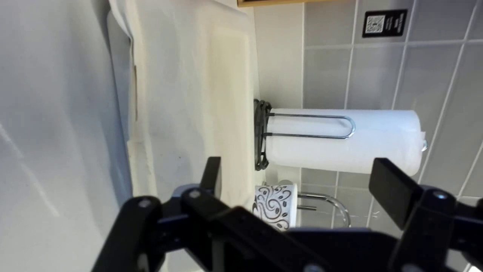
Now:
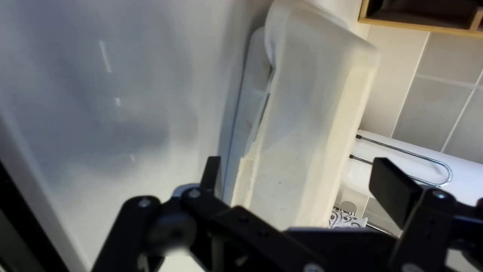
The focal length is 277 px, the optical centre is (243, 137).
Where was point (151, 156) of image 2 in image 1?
[4, 162]
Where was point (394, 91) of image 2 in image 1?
[292, 67]
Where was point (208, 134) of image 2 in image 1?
[86, 128]
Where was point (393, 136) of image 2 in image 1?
[303, 106]
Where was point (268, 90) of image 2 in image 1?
[133, 63]
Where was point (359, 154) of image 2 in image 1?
[277, 130]
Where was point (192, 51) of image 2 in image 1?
[24, 32]
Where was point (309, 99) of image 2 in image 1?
[179, 63]
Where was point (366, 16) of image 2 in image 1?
[244, 1]
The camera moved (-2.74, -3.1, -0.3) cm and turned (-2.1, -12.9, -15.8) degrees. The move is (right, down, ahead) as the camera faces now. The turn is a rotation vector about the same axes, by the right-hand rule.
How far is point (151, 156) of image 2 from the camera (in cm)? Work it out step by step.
Same point in image 1: (4, 162)
Lens distortion: small
Without the rotation = (4, 162) rotated by (2.1, 12.9, 15.8) degrees = (99, 100)
Shift in y = 100 - 156 = -56 px
Pixels from centre = 100 - 137 = -37 px
Depth = (focal length * move down - pixels from centre * move ahead) / shift = (277 * (-3.1) - (-37) * (-0.3)) / (-56) = (-858.7 - 11.1) / (-56) = -869.8 / (-56) = 15.5 cm
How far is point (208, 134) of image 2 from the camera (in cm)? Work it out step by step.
Same point in image 1: (86, 128)
Lens distortion: small
Without the rotation = (86, 128) rotated by (2.1, 12.9, 15.8) degrees = (168, 88)
Shift in y = 88 - 134 = -46 px
Pixels from centre = 88 - 137 = -49 px
Depth = (focal length * move down - pixels from centre * move ahead) / shift = (277 * (-3.1) - (-49) * (-0.3)) / (-46) = (-858.7 - 14.7) / (-46) = -873.4 / (-46) = 19.0 cm
